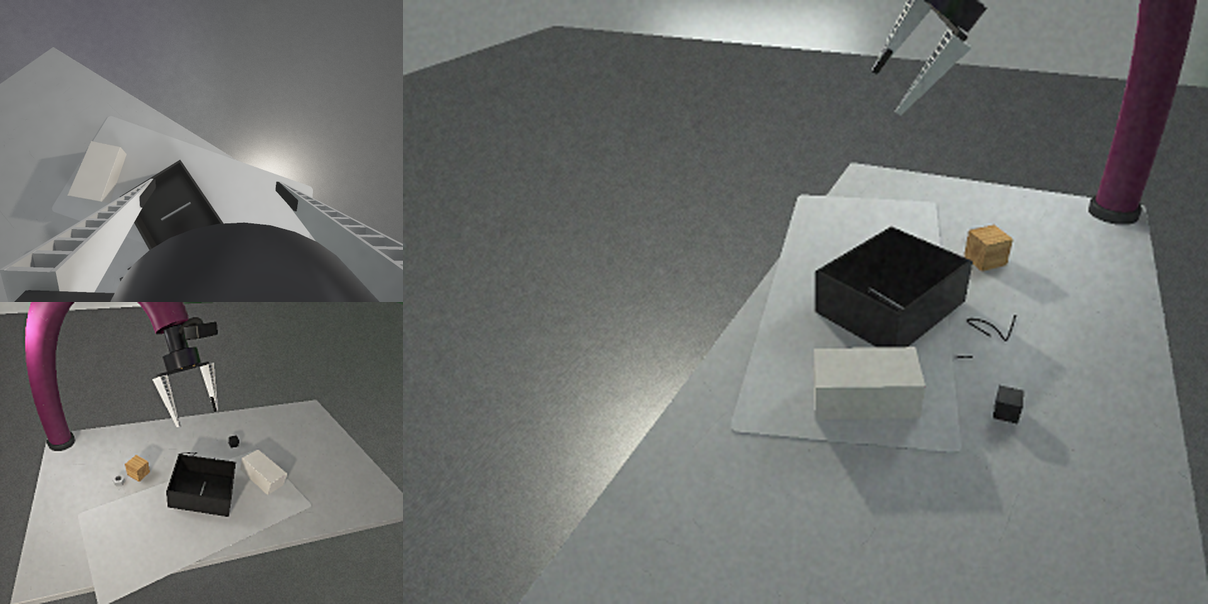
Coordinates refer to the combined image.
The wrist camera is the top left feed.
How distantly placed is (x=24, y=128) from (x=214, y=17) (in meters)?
2.16

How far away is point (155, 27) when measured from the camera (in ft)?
5.88

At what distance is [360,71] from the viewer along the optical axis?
6.433 feet

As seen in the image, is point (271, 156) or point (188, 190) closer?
point (188, 190)

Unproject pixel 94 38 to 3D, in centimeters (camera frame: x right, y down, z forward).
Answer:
(-100.5, -105.8, 164.5)

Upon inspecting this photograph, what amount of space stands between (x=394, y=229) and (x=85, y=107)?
2.18 meters

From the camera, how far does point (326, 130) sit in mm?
1620

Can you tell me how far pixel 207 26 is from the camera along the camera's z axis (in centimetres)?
189.4

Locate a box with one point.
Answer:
(98,172)

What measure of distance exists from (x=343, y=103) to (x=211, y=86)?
1348 mm

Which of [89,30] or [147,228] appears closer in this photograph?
[147,228]

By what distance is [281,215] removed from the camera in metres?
0.47

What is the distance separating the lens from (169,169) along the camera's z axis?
402mm

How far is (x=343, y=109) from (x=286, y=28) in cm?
114.9

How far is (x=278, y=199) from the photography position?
481 millimetres

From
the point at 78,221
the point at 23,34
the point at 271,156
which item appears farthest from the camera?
the point at 23,34

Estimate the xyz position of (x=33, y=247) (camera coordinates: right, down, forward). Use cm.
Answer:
(-36.2, 20.8, 37.8)

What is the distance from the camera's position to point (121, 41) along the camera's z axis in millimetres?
1671

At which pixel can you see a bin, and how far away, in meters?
(170, 200), 0.441 meters
